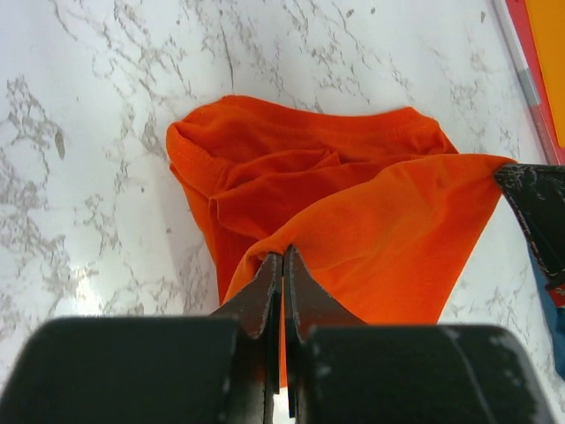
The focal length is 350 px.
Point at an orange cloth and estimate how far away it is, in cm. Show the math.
Location: (266, 190)
Edge pixels: (189, 201), (485, 222)
Size in pixels = sqrt((485 - 189)^2 + (222 - 201)^2) = 297 px
True size ≈ 21.8 cm
Depth = focal length * true size / size in pixels = 350 * 21.8 / 297 = 25.7 cm
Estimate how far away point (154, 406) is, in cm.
2.9
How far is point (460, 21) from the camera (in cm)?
36.8
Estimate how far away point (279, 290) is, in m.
0.100
